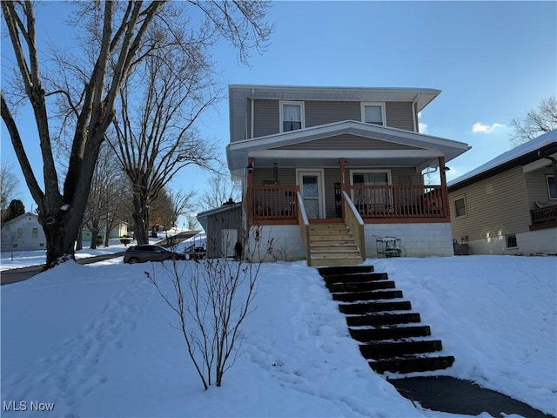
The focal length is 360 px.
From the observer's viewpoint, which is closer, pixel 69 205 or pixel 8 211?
pixel 69 205

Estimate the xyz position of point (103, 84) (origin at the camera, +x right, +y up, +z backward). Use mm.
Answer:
(-4669, 3325, -9484)

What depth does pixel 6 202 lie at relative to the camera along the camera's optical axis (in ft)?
148

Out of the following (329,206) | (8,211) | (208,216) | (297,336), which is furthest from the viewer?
(8,211)

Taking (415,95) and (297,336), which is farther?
(415,95)

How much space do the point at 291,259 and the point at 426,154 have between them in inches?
235

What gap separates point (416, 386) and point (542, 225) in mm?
11599

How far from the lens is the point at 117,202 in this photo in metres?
39.8

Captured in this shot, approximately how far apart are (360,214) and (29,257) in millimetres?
32727

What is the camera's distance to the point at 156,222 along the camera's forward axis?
65188 mm

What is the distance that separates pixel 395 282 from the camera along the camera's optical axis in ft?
24.1

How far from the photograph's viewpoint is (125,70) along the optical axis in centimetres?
1050

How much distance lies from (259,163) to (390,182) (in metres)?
5.31

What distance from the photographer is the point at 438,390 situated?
4.41 m

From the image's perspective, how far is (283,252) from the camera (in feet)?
36.0

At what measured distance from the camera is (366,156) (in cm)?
1213

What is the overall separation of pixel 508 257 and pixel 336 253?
5.43 meters

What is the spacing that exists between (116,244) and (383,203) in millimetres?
48678

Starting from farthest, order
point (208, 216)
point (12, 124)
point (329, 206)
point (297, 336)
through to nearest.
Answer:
point (208, 216), point (329, 206), point (12, 124), point (297, 336)

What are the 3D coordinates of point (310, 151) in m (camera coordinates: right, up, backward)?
(1.07, 1.92, -11.97)

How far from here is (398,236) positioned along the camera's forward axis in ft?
37.7

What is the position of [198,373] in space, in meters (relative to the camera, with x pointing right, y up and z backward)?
(-0.88, -1.82, -3.95)
